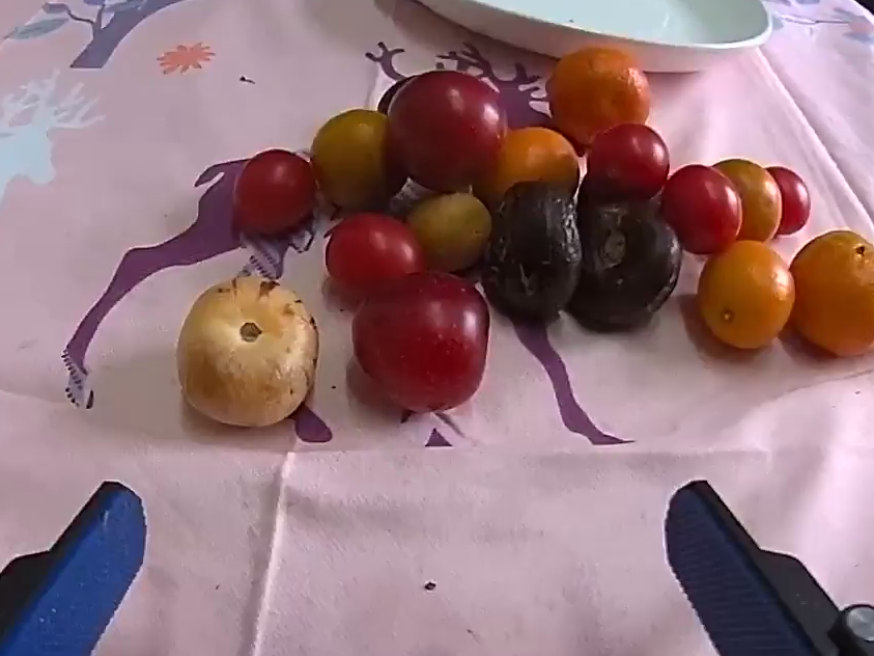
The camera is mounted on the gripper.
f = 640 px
| required jaw opening for the large dark red fruit | 0.037 m. |
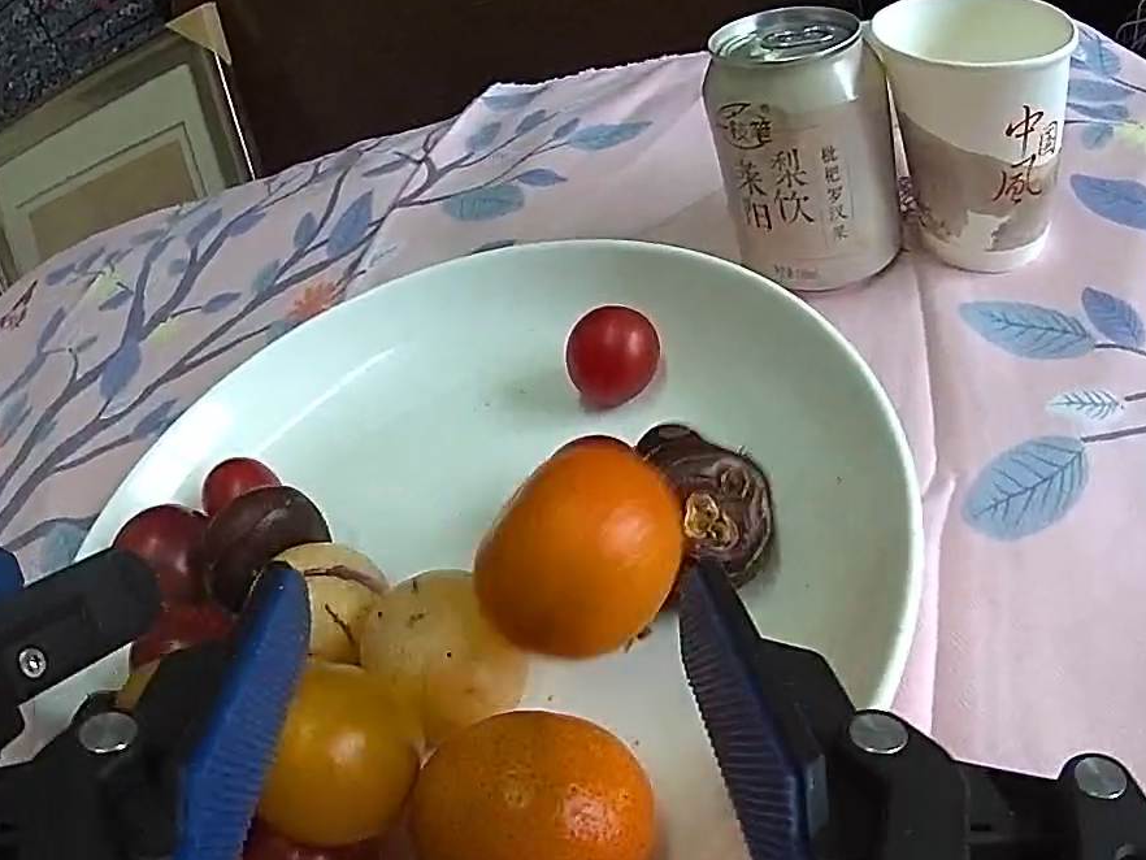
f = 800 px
| required jaw opening for the orange | 0.040 m. |
